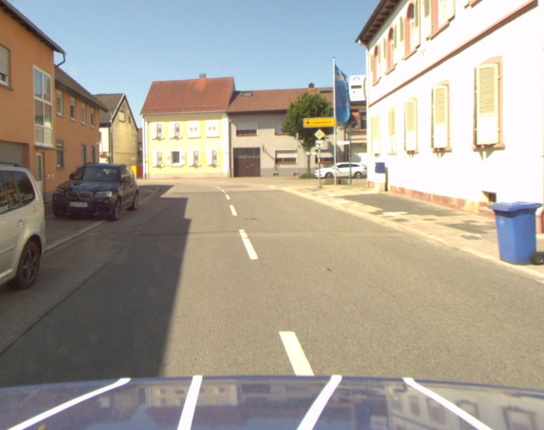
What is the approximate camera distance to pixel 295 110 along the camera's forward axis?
38.9m

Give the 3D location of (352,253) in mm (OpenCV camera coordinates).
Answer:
(1410, 679, 8228)

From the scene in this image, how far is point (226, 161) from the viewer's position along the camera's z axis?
43.9m

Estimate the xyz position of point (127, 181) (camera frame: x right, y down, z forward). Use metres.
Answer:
(-4.64, -1.03, 12.41)

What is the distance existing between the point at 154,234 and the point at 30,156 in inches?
296

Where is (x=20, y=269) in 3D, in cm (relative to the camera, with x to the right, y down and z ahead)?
(-318, 70, 479)

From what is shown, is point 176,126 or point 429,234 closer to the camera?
point 429,234

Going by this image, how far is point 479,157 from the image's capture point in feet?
37.3

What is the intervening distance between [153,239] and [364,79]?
18.0m

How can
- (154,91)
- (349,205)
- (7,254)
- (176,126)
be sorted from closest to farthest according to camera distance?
(7,254)
(349,205)
(176,126)
(154,91)

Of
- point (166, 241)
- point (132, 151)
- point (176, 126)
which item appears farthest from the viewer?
point (132, 151)

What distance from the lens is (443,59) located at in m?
13.2

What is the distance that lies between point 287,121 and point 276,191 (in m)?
16.4

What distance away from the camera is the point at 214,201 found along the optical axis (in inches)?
760

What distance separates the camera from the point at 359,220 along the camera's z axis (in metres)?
13.0

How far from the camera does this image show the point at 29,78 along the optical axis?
1352 centimetres

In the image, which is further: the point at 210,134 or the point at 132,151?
the point at 132,151

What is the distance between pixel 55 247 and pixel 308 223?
22.6 feet

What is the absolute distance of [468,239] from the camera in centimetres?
936

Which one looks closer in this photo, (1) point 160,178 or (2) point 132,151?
(1) point 160,178

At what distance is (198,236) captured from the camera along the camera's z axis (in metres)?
9.81

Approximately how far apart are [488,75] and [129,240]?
9.21 m

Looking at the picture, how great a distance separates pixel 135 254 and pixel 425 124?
11341 mm
